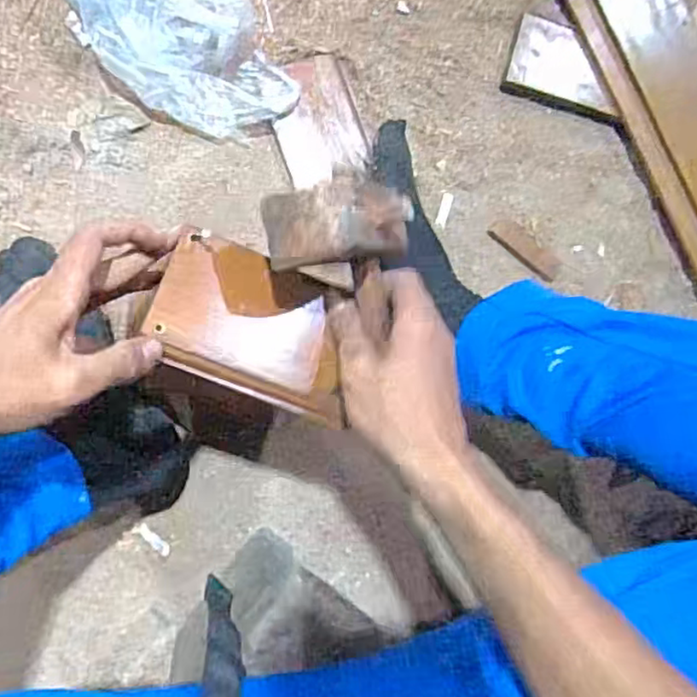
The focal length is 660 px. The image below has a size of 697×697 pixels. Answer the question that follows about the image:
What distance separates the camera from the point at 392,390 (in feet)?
1.250

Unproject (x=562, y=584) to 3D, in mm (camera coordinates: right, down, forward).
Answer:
(103, 113, 341)

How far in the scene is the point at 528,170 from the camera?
66.9 cm

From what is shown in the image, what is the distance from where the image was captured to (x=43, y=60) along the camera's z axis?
59.4 centimetres

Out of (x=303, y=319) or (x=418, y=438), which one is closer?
(x=418, y=438)

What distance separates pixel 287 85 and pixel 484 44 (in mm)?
213

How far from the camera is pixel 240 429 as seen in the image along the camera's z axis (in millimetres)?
620

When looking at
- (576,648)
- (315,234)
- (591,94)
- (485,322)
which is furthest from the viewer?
(591,94)

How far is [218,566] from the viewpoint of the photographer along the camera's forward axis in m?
0.632

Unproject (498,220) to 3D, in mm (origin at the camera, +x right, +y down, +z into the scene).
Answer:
(150, -130, 661)

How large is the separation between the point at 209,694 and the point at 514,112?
57.3 centimetres

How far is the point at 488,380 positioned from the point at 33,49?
0.515m

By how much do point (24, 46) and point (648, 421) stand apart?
0.627 metres

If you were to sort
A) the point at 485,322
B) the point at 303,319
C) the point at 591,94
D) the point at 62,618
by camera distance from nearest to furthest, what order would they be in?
the point at 303,319, the point at 485,322, the point at 62,618, the point at 591,94

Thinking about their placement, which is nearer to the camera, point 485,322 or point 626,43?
point 485,322

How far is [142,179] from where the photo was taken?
1.980 ft

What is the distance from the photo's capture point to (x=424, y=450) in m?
0.369

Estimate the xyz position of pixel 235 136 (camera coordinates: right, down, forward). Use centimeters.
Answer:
(-11.0, -20.5, 61.5)

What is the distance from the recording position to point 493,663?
38.9cm

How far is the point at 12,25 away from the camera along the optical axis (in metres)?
0.586

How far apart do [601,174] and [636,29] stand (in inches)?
5.92

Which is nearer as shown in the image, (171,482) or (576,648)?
(576,648)

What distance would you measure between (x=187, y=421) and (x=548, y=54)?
0.513 m
